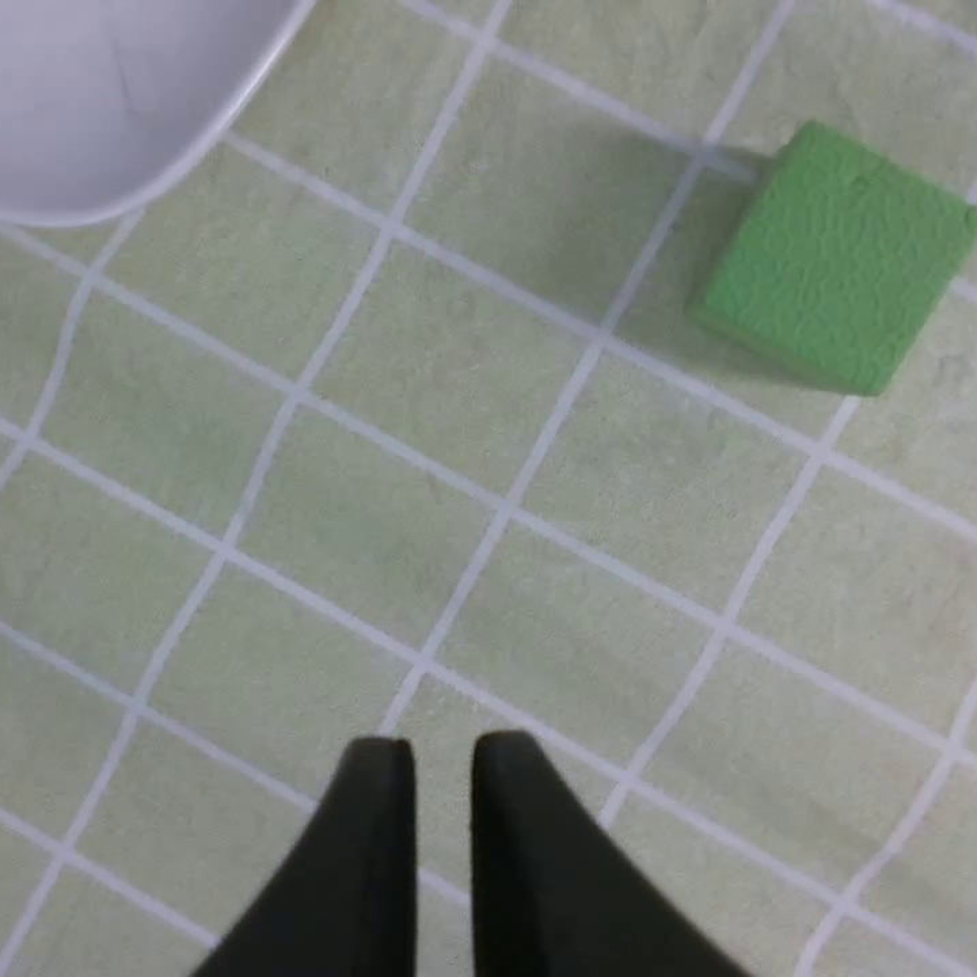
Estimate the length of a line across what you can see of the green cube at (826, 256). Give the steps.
Actual size ≈ 3.6 cm
Edges: (746, 209), (929, 318)
Size in the image = √((929 - 746)² + (318 - 209)²) = 213 px
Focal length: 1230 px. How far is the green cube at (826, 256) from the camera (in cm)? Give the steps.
Depth = focal length × actual size / size in the image = 1230 × 3.6 / 213 = 20.8 cm
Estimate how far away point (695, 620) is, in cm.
25.1
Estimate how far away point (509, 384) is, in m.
0.254
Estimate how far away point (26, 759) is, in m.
0.273
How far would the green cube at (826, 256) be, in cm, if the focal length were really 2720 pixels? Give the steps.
Depth = focal length × actual size / size in the image = 2720 × 3.6 / 213 = 46.0 cm
